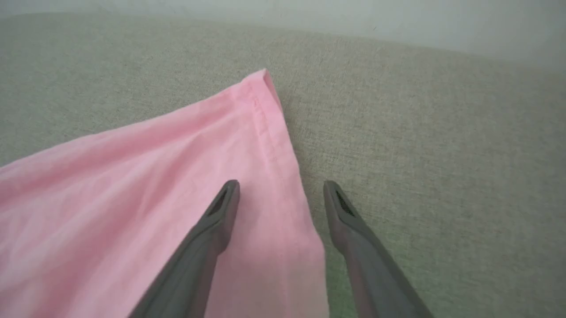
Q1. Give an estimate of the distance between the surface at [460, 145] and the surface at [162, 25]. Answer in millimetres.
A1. Somewhere around 318 mm.

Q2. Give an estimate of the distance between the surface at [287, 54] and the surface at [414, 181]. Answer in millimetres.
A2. Somewhere around 154 mm.

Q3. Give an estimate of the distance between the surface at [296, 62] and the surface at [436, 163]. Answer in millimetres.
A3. Somewhere around 139 mm.

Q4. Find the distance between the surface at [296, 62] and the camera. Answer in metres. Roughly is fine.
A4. The depth is 0.20 m.

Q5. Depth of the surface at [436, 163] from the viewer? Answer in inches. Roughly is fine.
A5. Its depth is about 6 in.

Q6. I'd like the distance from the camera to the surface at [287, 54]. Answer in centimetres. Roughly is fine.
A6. That's 21 cm.

